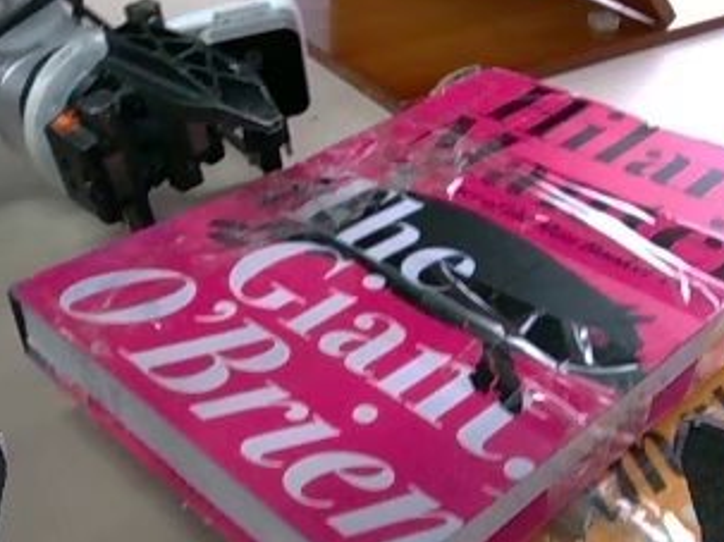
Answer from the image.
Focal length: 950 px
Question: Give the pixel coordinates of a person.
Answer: I can't find the person in this picture.

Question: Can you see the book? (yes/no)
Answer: Yes

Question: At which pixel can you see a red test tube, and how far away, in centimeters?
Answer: I can't tell, because I don't see any red test tube.

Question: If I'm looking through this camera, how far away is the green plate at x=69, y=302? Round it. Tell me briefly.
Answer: The camera can't see the green plate from here.

